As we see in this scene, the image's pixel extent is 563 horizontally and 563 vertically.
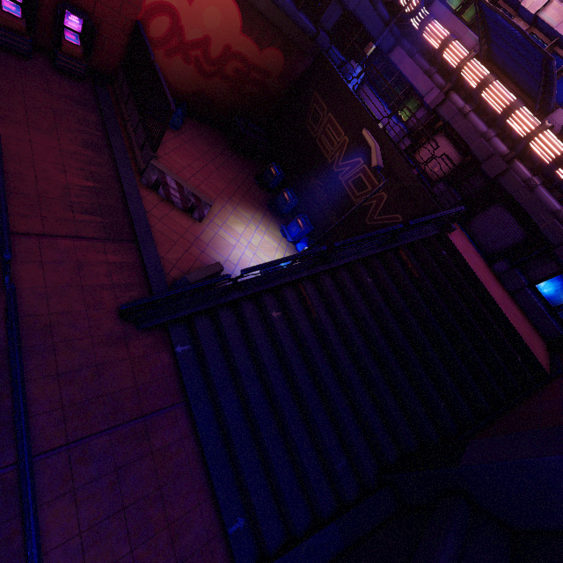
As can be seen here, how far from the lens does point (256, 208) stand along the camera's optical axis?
1402 cm

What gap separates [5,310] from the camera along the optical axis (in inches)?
228

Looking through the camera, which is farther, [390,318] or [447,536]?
[390,318]

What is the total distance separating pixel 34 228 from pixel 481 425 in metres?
13.1

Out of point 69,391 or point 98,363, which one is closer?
point 69,391

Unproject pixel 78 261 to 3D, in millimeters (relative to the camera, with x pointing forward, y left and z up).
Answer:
(7348, 5293, 517)

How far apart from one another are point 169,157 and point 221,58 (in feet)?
18.8

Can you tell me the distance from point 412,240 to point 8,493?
12204 mm

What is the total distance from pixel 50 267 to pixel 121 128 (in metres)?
6.95

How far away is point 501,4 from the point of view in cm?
1348

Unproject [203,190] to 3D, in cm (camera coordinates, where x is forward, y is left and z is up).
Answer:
(1214, 336, 393)

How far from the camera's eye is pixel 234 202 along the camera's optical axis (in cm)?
1310

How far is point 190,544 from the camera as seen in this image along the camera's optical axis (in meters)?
5.80

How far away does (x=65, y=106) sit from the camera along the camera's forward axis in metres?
9.79

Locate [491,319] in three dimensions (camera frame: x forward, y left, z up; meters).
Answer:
(9.80, -7.30, -1.33)

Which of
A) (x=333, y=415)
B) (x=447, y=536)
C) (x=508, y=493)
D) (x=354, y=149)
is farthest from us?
(x=354, y=149)

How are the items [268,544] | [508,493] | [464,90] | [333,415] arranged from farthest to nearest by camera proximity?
[464,90], [333,415], [268,544], [508,493]

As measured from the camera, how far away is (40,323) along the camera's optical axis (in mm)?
6156

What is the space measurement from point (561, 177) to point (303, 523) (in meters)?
15.8

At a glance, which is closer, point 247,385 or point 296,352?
point 247,385

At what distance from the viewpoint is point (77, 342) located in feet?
21.0

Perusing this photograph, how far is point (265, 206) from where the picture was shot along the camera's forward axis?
1468 cm

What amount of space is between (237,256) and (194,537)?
8.36 meters
